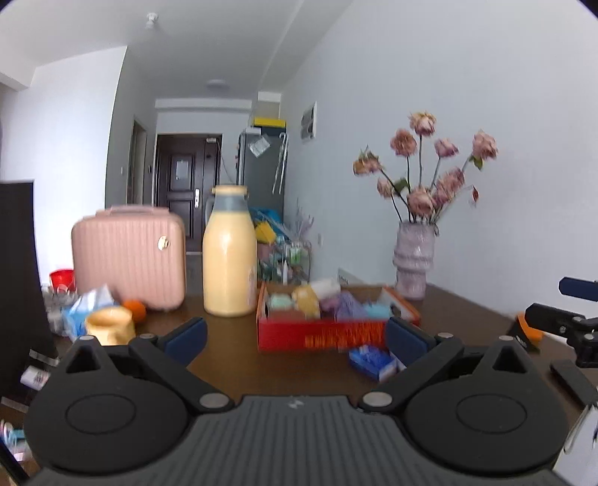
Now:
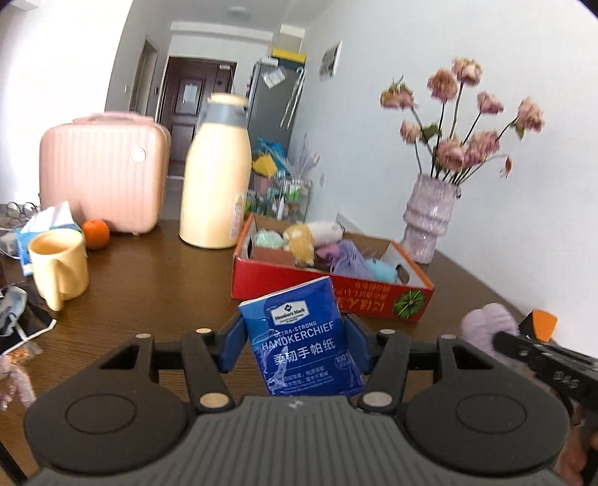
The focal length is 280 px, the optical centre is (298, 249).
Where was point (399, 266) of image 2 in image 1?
[392, 305]
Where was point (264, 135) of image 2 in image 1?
[259, 204]
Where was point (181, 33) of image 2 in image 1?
[166, 110]
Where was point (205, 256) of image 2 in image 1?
[229, 323]
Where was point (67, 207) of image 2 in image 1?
[106, 289]
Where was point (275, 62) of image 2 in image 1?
[258, 131]
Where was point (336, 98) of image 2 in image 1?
[320, 160]
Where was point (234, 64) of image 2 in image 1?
[219, 136]
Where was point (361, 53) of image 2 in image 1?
[336, 113]
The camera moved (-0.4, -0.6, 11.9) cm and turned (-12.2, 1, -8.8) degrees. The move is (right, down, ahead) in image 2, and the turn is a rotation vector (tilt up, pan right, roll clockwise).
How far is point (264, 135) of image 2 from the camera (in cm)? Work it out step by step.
Match in image 1: (259, 204)
Lens distortion: too large to triangulate
Depth ≈ 294.1 cm
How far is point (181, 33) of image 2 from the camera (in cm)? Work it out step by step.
Match in image 1: (166, 110)
Lens distortion: too large to triangulate
Depth ≈ 322.4 cm
